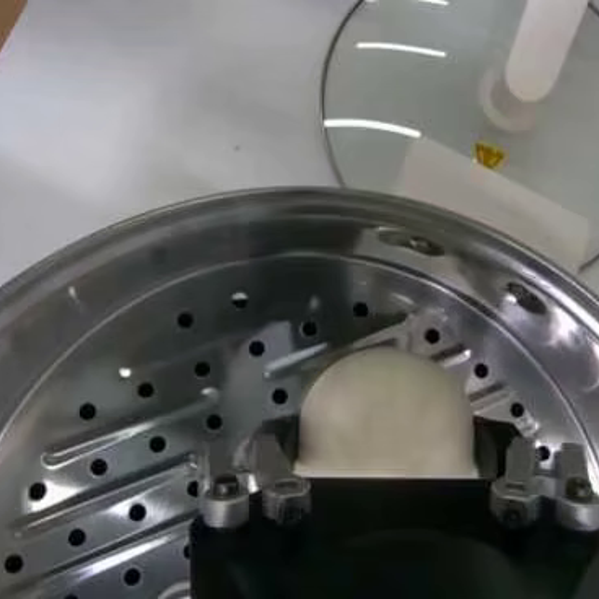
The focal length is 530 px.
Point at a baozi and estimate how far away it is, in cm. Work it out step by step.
Pixel: (381, 415)
Edges: (300, 412), (472, 412)
Span in pixels = 472 − 300 = 172 px
Real span ≈ 7.6 cm
Depth = focal length × real span / span in pixels = 530 × 7.6 / 172 = 23.4 cm
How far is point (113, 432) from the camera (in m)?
0.221
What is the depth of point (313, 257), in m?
0.239
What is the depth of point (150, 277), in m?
0.212
